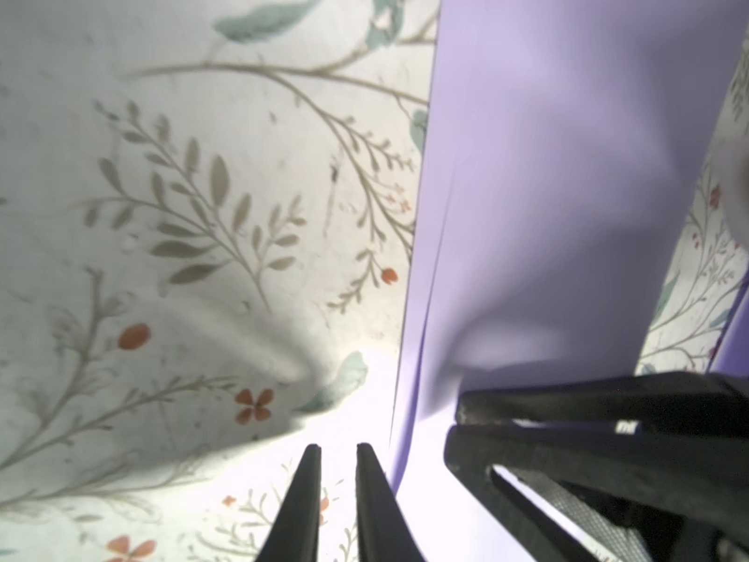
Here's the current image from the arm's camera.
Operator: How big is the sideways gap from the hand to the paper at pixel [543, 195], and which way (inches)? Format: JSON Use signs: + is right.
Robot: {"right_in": 3.0}
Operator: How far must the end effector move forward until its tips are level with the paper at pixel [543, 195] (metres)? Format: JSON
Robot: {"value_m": 0.052}
